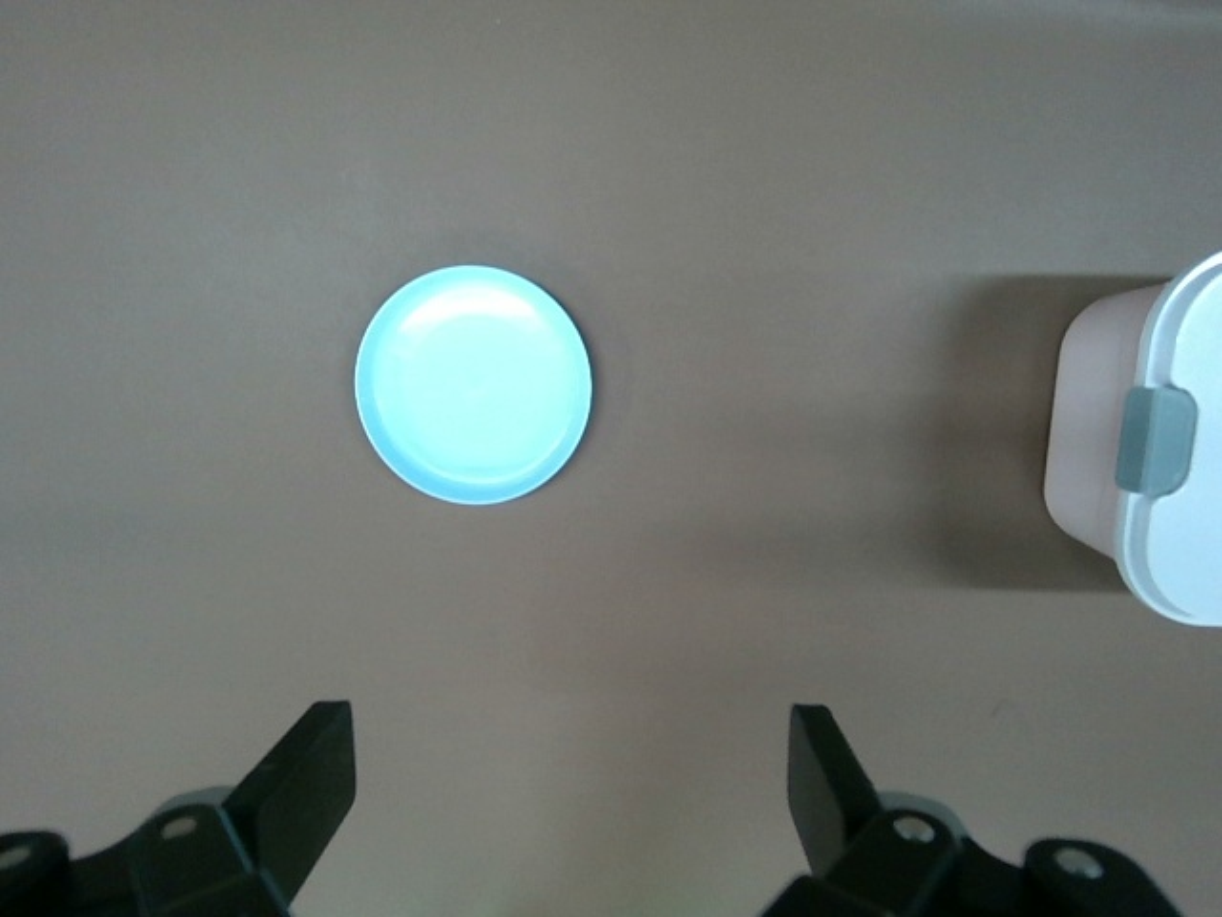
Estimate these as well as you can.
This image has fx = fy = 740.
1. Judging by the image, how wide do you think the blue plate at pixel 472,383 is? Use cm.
~18.5 cm.
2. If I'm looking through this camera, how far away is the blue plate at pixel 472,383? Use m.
~0.590 m.
